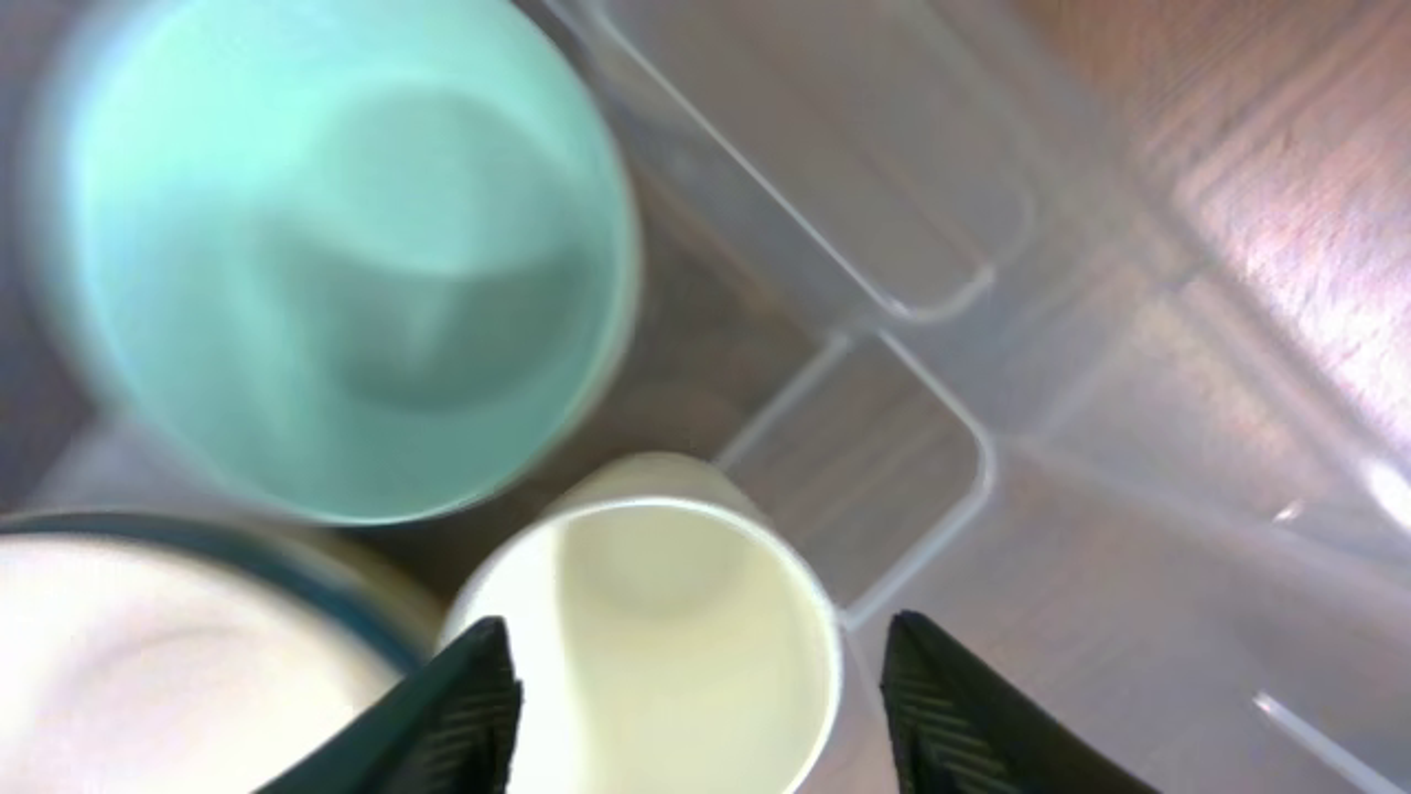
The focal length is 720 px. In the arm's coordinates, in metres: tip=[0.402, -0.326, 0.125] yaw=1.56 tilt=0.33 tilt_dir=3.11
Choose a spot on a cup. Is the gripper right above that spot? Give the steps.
Cup: at (664, 607)
Where the gripper would land: (703, 457)
Gap right in the image ~ -0.012 m
Gap up in the image ~ -0.045 m
Image right, in the arm's axes = (cos(yaw), sin(yaw)) = (cos(1.56), sin(1.56)) = (0.011, 1.000)
Image up, in the arm's axes = (-sin(yaw), cos(yaw)) = (-1.000, 0.011)
Move = gap right * image right + gap up * image up = -0.012 * (0.011, 1.000) + (-0.045) * (-1.000, 0.011) = (0.045, -0.012) m
Target = tip + move = (0.402, -0.326) + (0.045, -0.012) = (0.447, -0.338) m
Distance to move = sqrt(0.045**2 + (-0.012)**2) = 0.047 m
Lined up (within 0.02 m)? 0.047 >= 0.02, so no
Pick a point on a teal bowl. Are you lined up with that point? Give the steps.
Teal bowl: at (340, 234)
Where the gripper would land: (703, 457)
Gap right in the image ~ -0.100 m
Gap up in the image ~ 0.065 m
Image right, in the arm's axes = (cos(yaw), sin(yaw)) = (cos(1.56), sin(1.56)) = (0.011, 1.000)
Image up, in the arm's axes = (-sin(yaw), cos(yaw)) = (-1.000, 0.011)
Move = gap right * image right + gap up * image up = -0.100 * (0.011, 1.000) + 0.065 * (-1.000, 0.011) = (-0.066, -0.099) m
Target = tip + move = (0.402, -0.326) + (-0.066, -0.099) = (0.336, -0.425) m
Distance to move = sqrt((-0.066)**2 + (-0.099)**2) = 0.119 m
Lined up (within 0.02 m)? 0.119 >= 0.02, so no
